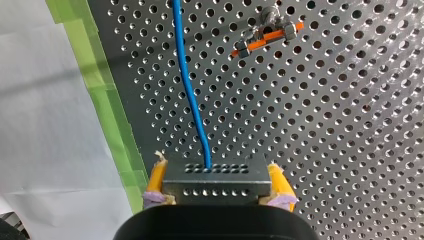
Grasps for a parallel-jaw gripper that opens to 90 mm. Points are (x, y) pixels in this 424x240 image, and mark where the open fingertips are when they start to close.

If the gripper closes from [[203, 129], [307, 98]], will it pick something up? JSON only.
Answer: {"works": false, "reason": "misses"}

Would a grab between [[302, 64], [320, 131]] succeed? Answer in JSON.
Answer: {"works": false, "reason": "misses"}

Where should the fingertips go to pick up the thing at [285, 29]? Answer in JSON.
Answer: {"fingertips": [[262, 9], [275, 58]]}

